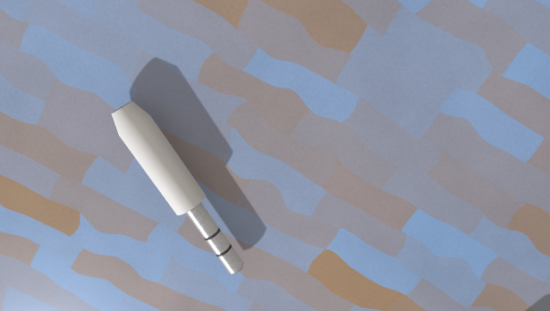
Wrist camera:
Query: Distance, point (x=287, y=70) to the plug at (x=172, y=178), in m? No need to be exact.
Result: ~0.05 m
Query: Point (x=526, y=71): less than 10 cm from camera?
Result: No
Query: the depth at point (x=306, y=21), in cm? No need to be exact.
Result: ~16 cm
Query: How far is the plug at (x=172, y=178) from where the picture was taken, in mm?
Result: ~169 mm
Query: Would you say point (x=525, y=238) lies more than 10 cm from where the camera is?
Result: Yes
